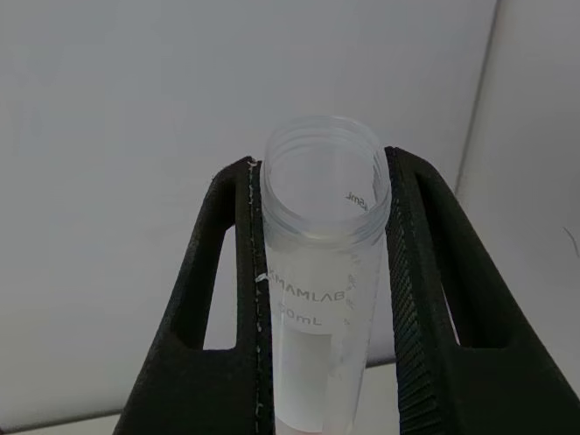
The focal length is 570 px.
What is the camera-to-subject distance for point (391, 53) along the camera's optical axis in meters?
0.357

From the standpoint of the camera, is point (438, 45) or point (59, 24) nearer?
point (59, 24)

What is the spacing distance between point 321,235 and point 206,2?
210 millimetres

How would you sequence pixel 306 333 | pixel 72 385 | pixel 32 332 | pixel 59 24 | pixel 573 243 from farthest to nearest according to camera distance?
1. pixel 72 385
2. pixel 32 332
3. pixel 573 243
4. pixel 59 24
5. pixel 306 333

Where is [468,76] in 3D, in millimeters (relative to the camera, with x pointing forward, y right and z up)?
(387, 121, 96)

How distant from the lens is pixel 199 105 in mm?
345

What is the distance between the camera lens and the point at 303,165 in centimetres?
16.6

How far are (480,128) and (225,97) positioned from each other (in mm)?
184

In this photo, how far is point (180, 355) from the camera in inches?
4.15

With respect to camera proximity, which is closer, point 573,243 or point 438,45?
point 573,243

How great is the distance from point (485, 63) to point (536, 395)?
32.6cm

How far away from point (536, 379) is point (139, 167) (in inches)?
12.01

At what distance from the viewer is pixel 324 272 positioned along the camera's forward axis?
153 mm

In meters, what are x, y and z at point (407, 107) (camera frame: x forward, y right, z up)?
(0.387, 0.079, 0.075)

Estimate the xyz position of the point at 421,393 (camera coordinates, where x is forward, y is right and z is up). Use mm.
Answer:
(107, 24, -32)

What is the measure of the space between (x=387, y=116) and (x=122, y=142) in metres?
0.176

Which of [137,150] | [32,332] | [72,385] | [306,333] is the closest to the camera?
[306,333]

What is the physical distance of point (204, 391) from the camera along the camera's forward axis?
3.91 inches

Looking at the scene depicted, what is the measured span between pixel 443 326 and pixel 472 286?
1.8 centimetres

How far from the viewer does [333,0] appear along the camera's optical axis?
12.76 inches

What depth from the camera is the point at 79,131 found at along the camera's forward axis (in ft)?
1.104

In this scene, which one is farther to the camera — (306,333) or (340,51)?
(340,51)

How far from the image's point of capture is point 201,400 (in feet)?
0.320
